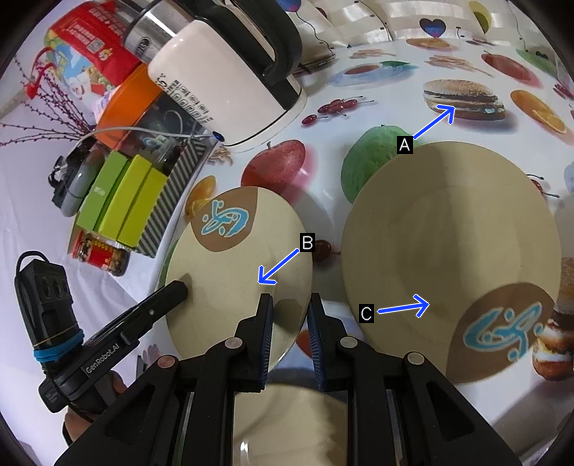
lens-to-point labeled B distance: 5 in
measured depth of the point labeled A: 5 in
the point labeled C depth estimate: 4 in
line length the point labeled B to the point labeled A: 9 in
